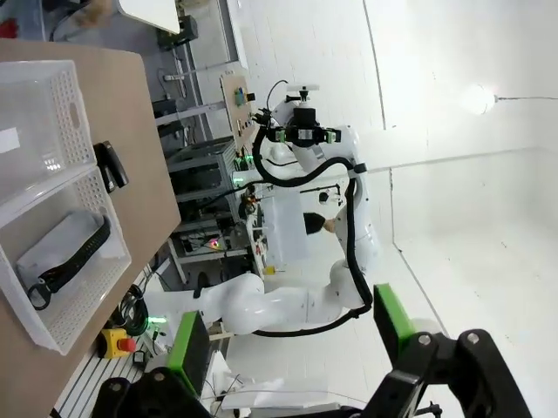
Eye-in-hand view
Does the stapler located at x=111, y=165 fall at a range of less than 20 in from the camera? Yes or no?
No
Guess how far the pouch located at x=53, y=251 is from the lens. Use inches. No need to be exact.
About 17 in
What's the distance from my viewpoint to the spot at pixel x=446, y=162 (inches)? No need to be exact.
About 149 in
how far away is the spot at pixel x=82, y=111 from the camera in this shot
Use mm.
About 487 mm
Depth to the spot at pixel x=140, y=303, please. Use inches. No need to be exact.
About 35 in
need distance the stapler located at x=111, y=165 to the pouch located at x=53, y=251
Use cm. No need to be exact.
About 27 cm
